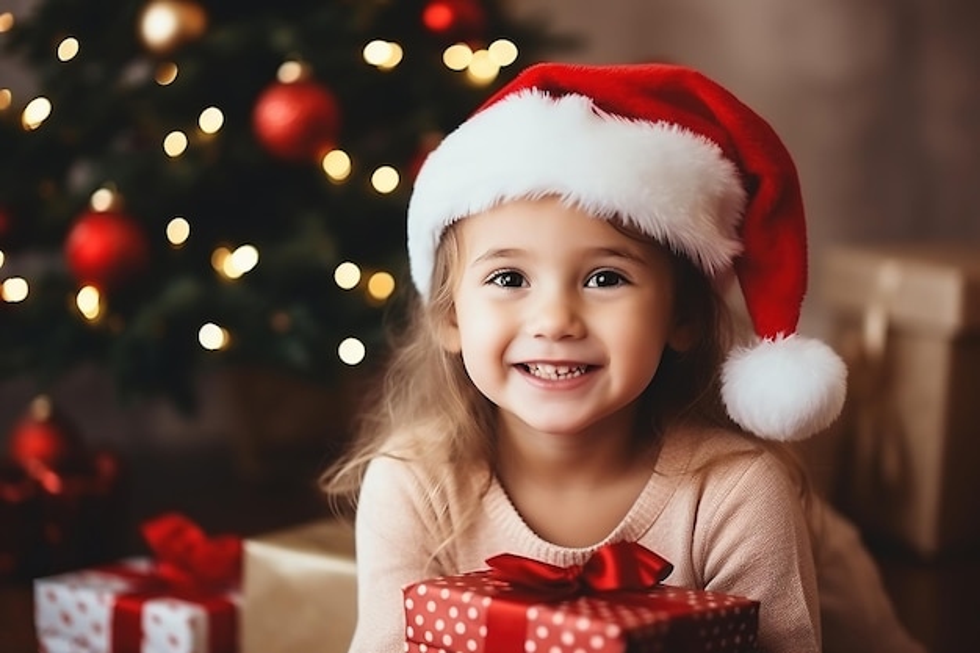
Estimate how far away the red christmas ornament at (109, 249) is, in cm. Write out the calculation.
Edges: (64, 249), (145, 249)
Actual size ≈ 12.2 cm
Size in the image = 145 - 64 = 81 px
Focal length ≈ 1430 px
Distance = focal length * actual size / size in the image = 1430 * 12.2 / 81 = 215.4 cm
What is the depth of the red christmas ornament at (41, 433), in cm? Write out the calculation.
Edges: (44, 394), (44, 465)
Actual size ≈ 11.4 cm
Size in the image = 465 - 394 = 71 px
Distance = focal length * actual size / size in the image = 1430 * 11.4 / 71 = 229.6 cm
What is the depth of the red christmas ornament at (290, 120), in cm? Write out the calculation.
Edges: (251, 119), (340, 119)
Actual size ≈ 13.4 cm
Size in the image = 340 - 251 = 89 px
Distance = focal length * actual size / size in the image = 1430 * 13.4 / 89 = 215.3 cm
